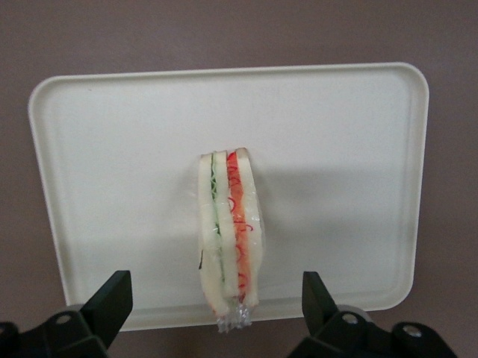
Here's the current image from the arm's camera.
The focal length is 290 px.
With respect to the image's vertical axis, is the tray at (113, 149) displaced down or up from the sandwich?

up

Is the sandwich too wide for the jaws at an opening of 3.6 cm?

yes

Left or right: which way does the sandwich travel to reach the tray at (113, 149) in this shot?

left

